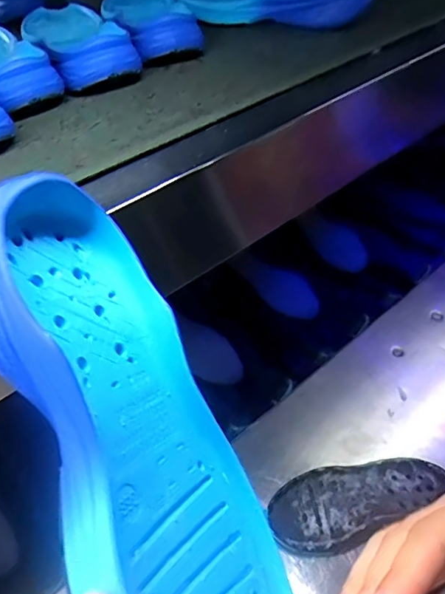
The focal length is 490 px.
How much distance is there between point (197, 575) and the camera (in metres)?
0.209

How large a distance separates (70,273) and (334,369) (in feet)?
1.881

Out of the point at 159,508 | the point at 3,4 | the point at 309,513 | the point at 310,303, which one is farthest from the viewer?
the point at 310,303

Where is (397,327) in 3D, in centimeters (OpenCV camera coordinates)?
(29.1, 5.1, 81.7)

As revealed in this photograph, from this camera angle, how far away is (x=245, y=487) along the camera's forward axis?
0.804ft

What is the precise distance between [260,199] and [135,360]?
4.077 ft

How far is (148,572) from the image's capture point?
0.641ft

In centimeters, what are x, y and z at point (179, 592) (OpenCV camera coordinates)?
(-1.7, 11.8, 20.0)

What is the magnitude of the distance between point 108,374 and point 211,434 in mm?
62

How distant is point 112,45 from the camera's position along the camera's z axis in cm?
43.8

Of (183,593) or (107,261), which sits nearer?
(183,593)

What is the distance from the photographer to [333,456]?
63.2cm

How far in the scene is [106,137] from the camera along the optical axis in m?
0.391

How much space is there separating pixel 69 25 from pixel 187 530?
0.564m

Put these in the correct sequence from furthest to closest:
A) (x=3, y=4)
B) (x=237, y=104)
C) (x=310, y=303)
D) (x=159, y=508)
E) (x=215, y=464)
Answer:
(x=310, y=303), (x=3, y=4), (x=237, y=104), (x=215, y=464), (x=159, y=508)

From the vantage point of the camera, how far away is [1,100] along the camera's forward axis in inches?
15.93

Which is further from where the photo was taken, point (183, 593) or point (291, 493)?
point (291, 493)

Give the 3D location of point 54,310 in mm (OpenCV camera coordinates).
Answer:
(-74, 6, 216)

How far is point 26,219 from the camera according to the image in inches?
8.78

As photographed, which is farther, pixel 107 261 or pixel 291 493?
pixel 291 493

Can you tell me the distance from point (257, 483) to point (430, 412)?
0.268 metres

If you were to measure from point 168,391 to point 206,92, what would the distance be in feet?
1.026

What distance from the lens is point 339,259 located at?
98.8 cm
